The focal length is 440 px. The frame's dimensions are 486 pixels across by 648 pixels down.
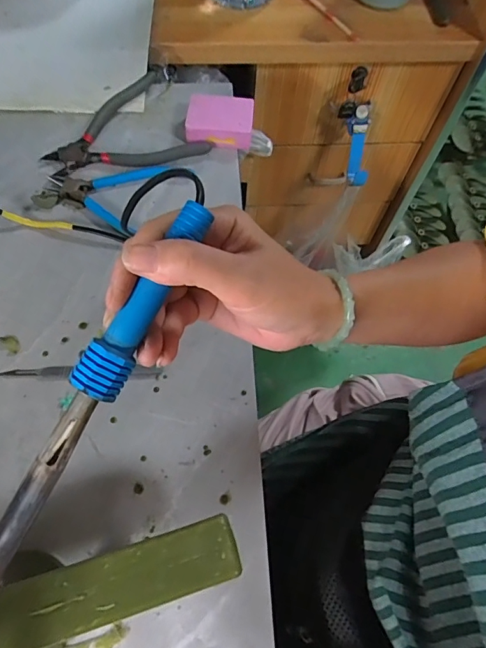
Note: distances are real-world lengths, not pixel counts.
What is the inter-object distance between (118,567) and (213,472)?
119 millimetres

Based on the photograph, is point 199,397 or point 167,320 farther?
point 199,397

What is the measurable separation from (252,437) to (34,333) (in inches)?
8.53

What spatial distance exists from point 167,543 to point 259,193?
0.745 metres

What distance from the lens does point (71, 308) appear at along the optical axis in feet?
1.348

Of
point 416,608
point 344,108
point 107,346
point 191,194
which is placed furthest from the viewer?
point 344,108

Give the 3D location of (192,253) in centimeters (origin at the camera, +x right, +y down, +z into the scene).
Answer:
(-2.4, -3.3, 20.7)

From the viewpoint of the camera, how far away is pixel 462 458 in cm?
27.2

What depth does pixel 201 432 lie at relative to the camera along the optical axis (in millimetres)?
364

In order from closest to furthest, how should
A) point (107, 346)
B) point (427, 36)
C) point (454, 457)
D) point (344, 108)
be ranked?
point (107, 346)
point (454, 457)
point (427, 36)
point (344, 108)

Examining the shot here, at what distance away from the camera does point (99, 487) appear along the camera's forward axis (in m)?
0.344

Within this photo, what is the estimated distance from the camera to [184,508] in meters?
0.339

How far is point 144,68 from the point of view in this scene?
0.558 meters

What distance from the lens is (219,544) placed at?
24.7cm

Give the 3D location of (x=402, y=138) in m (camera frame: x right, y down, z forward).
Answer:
(0.274, -0.320, 0.757)

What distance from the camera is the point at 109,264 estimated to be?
0.428 m

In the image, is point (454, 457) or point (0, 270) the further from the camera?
point (0, 270)

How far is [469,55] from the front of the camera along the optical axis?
24.05 inches

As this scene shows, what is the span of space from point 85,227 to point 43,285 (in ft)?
0.235

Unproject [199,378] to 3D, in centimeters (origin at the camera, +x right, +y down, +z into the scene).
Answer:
(-3.8, 4.8, 38.5)

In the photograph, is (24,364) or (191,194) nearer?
(24,364)

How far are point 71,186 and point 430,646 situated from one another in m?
0.507
